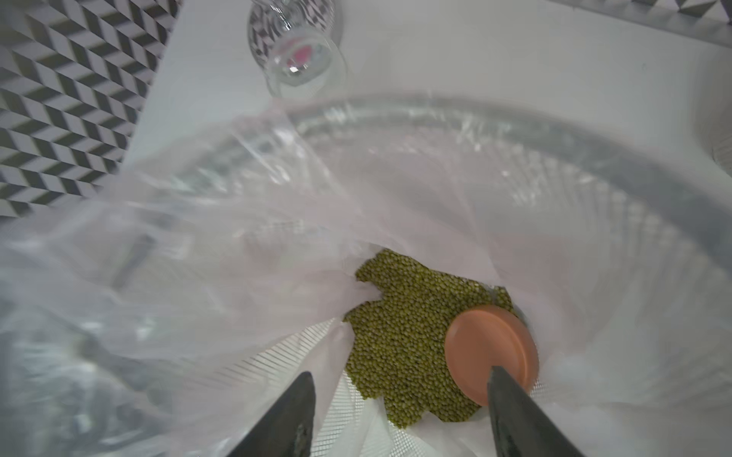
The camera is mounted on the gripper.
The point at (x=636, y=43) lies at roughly 0.295 meters from the camera.
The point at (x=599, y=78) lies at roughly 0.301 meters from the camera.
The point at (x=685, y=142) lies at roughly 0.279 meters from the camera.
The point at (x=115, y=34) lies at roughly 0.424 meters from the camera.
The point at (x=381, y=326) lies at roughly 0.286 meters from the camera.
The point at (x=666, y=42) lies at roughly 0.289 meters from the camera.
